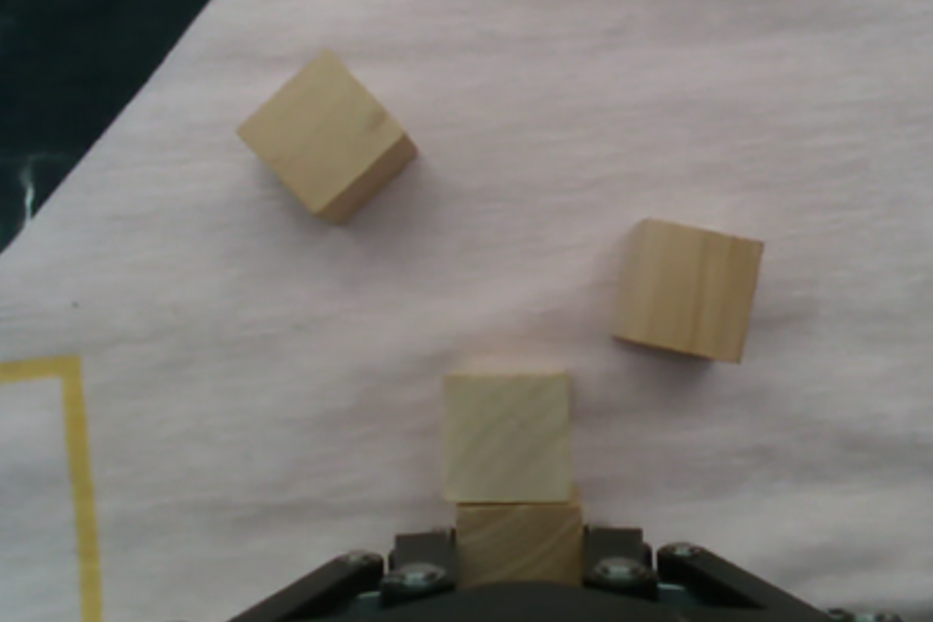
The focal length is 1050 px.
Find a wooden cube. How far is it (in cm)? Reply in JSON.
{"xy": [508, 412], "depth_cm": 25.1}
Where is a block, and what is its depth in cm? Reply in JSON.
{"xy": [321, 132], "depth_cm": 25.5}
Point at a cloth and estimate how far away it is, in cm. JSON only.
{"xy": [789, 43], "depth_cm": 28.4}
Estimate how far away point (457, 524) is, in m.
0.250
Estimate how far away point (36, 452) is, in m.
0.278
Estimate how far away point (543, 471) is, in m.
0.250
